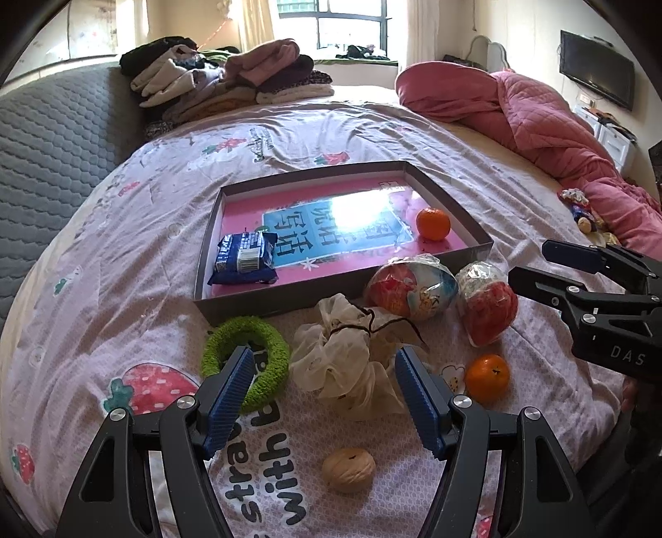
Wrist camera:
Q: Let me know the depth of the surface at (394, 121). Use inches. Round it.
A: 24 inches.
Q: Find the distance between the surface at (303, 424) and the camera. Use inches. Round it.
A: 6 inches.
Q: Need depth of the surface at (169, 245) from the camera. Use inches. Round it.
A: 12 inches.
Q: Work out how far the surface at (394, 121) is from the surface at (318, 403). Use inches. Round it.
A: 29 inches.
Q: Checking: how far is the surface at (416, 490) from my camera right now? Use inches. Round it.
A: 5 inches.
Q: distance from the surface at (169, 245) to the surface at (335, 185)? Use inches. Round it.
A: 10 inches.
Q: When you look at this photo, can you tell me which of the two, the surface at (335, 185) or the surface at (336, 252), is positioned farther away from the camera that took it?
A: The surface at (335, 185).
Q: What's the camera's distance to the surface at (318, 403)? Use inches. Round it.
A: 7 inches.
